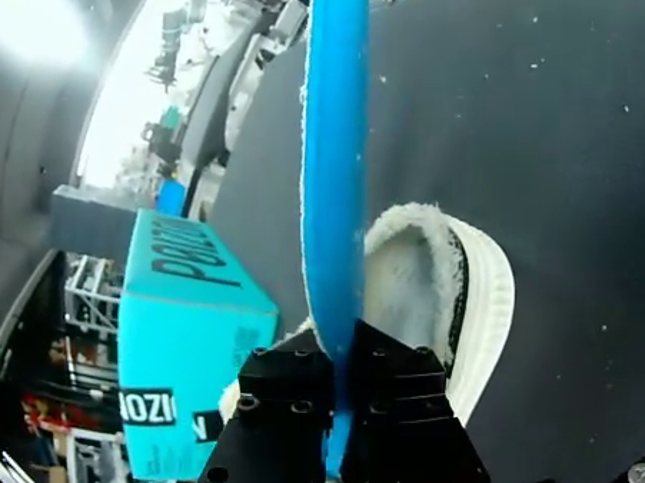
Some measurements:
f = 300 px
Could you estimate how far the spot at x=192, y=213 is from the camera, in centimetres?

Approximately 121.9 centimetres.

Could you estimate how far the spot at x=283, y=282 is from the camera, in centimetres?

Approximately 30.8 centimetres.

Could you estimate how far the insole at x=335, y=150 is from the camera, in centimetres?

Approximately 8.1 centimetres.

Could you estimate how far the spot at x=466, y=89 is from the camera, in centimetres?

Approximately 16.5 centimetres.

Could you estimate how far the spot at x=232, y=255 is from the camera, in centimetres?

Approximately 44.0 centimetres.

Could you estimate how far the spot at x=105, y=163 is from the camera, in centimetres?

Approximately 375.7 centimetres.

